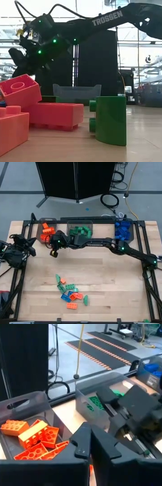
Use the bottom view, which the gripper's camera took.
Question: Please tell me the depth of the orange bin @ (35, 436) as seen from the camera. Round it.
Answer: Depth: 0.3 metres.

Question: Does the surface at (65, 339) sit beyond the 2.3 metres mark from the camera? Write 1 for yes and 0 for no.
Answer: 1

Question: What's the depth to the surface at (107, 424)? Round it.
Answer: Around 0.4 metres.

Question: Tell me the distance from the viewpoint to the surface at (64, 343). Round it.
Answer: The depth is 3.2 metres.

Question: What is the distance between the camera and the surface at (81, 370)? Round it.
Answer: Somewhere near 2.4 metres.

